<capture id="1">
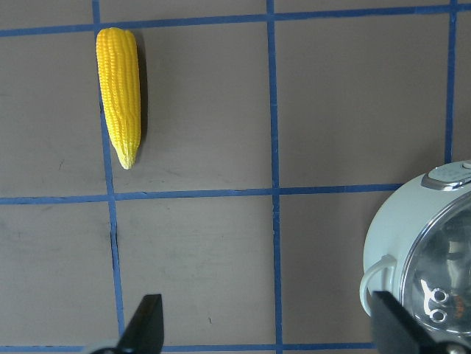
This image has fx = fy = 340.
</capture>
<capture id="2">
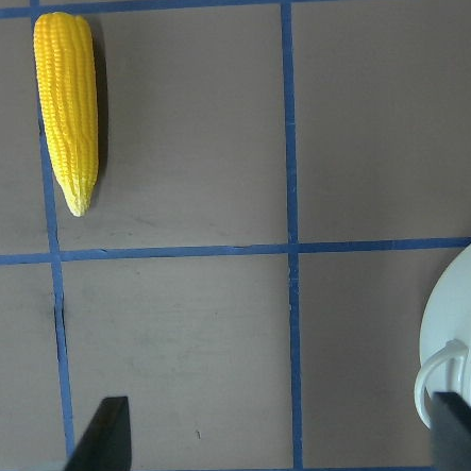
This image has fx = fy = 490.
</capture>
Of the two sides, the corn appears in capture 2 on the left.
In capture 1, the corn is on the left.
